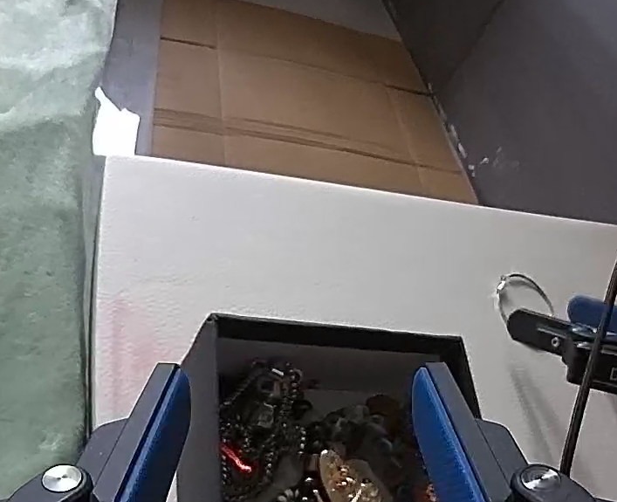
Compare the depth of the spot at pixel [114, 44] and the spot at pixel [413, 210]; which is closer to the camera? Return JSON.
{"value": "spot at pixel [413, 210]"}
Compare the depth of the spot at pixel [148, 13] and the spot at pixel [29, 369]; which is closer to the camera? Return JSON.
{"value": "spot at pixel [29, 369]"}
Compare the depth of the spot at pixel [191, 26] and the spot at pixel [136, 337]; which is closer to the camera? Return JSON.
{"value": "spot at pixel [136, 337]"}
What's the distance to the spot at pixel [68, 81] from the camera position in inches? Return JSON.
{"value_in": 11.6}
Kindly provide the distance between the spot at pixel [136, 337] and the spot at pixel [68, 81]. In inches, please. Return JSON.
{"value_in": 7.0}
